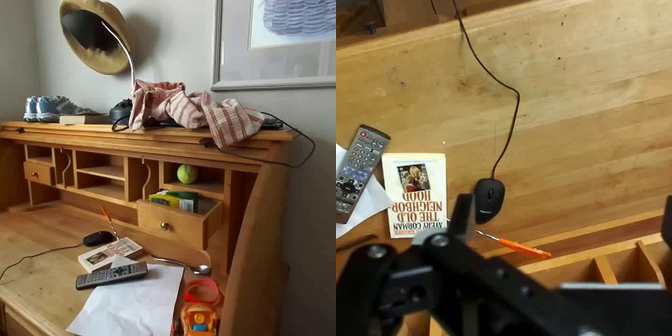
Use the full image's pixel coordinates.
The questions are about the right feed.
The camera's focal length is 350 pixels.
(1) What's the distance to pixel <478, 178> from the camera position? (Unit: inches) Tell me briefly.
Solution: It's roughly 25.7 in from the lens.
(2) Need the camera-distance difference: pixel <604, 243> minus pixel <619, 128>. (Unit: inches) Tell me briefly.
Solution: 3.9 in more distance.
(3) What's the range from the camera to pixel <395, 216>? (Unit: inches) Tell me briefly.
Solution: Around 25.6 in.
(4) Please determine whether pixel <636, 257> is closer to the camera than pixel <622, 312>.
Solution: No.
